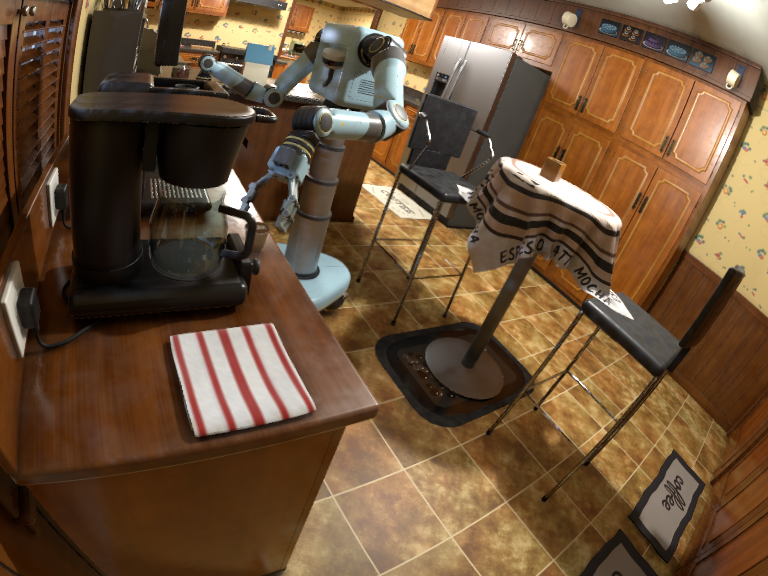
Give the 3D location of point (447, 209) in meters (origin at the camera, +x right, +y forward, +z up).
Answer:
(0.575, 3.531, 0.711)

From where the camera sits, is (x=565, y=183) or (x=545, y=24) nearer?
(x=565, y=183)

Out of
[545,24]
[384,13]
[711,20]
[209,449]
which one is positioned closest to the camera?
[209,449]

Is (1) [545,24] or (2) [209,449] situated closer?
(2) [209,449]

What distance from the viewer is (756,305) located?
207.4 centimetres

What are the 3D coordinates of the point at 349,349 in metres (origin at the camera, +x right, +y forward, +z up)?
(-0.164, 1.871, -0.292)

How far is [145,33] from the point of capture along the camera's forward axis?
1517mm

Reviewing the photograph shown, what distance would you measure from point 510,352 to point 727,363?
1.963 metres

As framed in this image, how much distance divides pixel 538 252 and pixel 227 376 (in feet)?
3.941

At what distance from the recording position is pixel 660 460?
1.795 metres

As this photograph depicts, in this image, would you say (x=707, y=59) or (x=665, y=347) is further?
(x=707, y=59)

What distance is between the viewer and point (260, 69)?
198.1 cm

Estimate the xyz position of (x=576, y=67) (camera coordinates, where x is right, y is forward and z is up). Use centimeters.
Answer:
(168.5, 283.5, 193.0)

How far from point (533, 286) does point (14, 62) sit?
340.9cm

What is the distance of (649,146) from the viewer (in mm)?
2448

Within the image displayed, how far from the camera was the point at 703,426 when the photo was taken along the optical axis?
221.3 centimetres

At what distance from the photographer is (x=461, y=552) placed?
3.764 feet

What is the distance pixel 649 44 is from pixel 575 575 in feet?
11.465

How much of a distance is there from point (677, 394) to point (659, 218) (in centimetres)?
139.0

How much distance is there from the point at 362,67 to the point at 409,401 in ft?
4.456

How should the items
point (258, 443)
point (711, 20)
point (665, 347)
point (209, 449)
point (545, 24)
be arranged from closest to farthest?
1. point (209, 449)
2. point (258, 443)
3. point (665, 347)
4. point (711, 20)
5. point (545, 24)

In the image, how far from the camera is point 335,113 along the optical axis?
765mm

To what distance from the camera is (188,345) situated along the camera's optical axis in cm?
47.3
